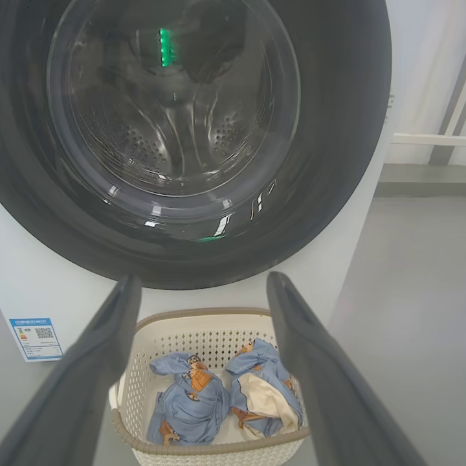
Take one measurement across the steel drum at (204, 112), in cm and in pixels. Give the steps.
True size ≈ 29.8 cm
Edge pixels: (52, 112), (297, 112)
Size in pixels = 297 - 52 = 245 px
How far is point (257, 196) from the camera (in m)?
0.457
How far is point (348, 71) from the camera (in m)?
0.346
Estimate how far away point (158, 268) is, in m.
0.459
